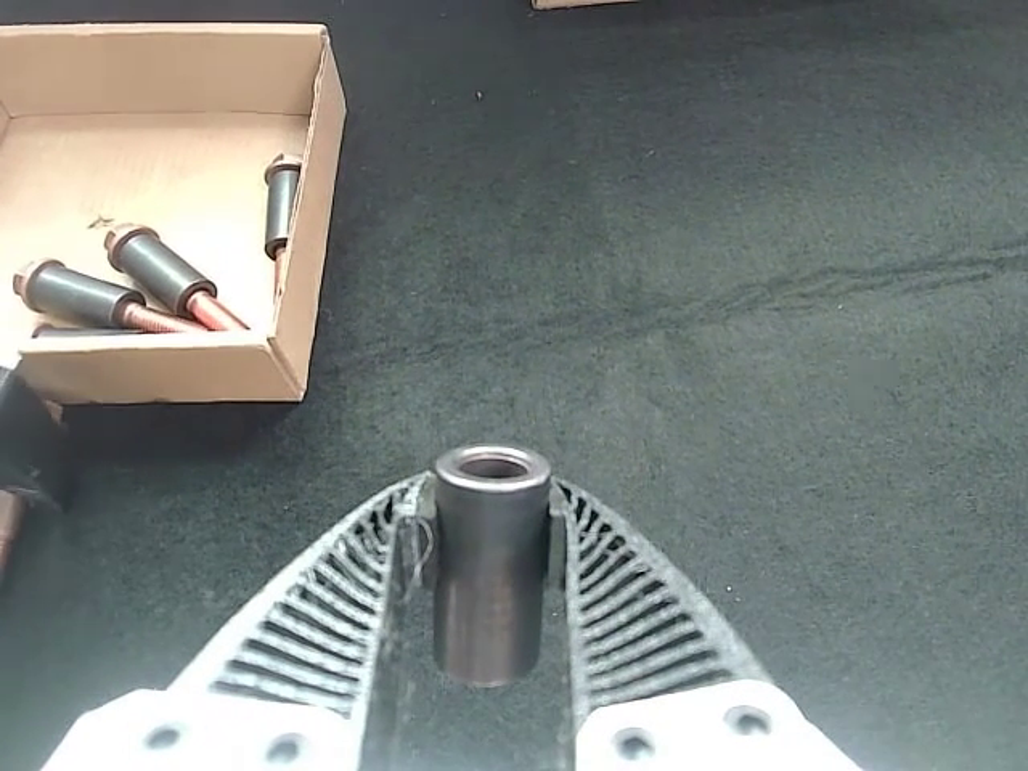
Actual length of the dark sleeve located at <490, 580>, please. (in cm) 4.1 cm.
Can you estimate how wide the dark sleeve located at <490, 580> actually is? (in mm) 18 mm.
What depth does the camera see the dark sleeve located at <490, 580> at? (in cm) 11.9 cm.
